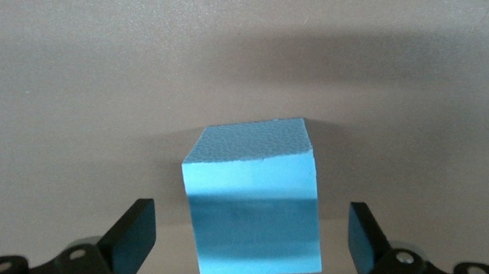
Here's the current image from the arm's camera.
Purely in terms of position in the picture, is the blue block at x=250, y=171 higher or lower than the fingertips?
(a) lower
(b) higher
b
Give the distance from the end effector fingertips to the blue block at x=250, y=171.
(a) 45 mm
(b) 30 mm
a
